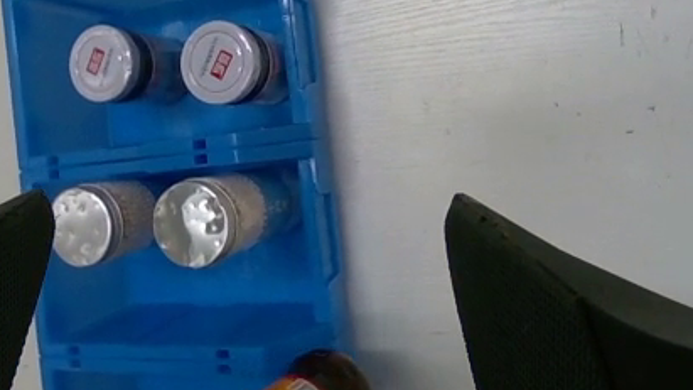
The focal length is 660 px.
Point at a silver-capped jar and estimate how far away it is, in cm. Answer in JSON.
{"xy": [100, 218], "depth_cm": 45.9}
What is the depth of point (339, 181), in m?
0.551
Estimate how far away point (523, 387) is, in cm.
10.2
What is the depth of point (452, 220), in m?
0.143
